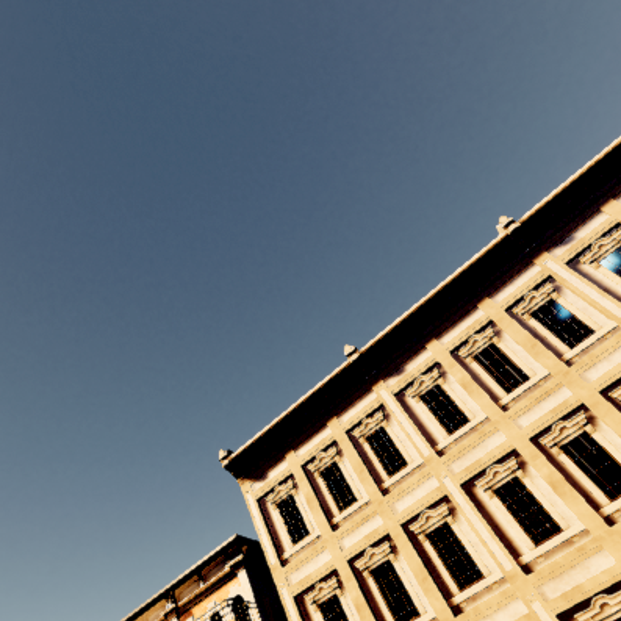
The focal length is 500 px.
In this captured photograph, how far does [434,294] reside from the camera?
13829 mm

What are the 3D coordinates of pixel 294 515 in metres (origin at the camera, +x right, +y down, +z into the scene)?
(-0.45, 5.75, 13.26)

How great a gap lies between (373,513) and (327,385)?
12.3 ft

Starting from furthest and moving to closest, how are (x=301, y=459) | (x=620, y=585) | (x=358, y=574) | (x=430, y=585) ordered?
(x=301, y=459), (x=358, y=574), (x=430, y=585), (x=620, y=585)

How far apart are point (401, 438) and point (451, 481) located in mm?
1787

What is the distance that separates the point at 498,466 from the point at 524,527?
1.35m

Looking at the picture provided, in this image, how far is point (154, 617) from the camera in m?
14.9

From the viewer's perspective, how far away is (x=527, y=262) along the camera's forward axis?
13.6m

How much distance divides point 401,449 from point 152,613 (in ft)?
33.8

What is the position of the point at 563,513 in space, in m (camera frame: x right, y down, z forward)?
(4.99, 4.14, 10.18)

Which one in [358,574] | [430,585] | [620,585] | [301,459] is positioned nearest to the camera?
[620,585]

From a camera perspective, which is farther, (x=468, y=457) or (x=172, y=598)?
(x=172, y=598)

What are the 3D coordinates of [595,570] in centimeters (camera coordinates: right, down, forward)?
(518, 484, 929)

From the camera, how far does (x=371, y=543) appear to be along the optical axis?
38.0ft

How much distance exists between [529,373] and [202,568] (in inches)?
440

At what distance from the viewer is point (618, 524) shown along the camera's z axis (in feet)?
31.1

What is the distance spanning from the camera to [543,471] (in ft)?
34.8

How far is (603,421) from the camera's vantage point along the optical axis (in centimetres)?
1076

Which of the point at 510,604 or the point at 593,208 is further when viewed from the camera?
the point at 593,208

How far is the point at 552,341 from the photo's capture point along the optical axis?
12251 millimetres

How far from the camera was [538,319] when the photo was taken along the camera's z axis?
12.8m

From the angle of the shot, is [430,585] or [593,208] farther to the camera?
[593,208]

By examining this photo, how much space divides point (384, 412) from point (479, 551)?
4181 mm
